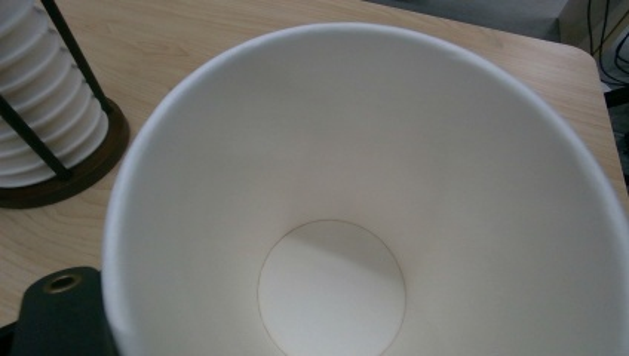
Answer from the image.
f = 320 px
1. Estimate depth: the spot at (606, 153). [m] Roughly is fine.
I'd say 0.26m.
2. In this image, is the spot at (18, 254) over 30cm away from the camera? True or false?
False.
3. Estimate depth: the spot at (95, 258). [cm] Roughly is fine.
Around 19cm.
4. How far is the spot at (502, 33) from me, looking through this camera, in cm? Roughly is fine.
Maybe 37cm.
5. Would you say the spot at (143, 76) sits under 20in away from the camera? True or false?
True.
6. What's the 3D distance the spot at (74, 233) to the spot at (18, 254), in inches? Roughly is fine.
Close to 1in.
